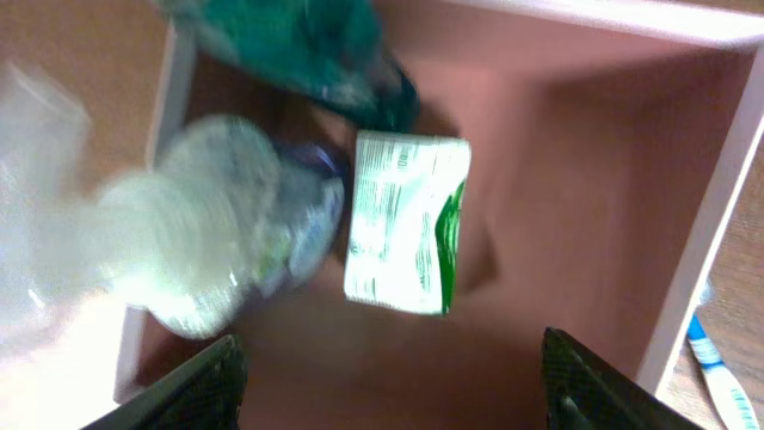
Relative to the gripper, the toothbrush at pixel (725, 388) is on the right.
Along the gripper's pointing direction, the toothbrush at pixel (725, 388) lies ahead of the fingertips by 6 cm.
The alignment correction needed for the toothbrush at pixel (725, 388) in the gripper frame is 16 cm right and 8 cm down.
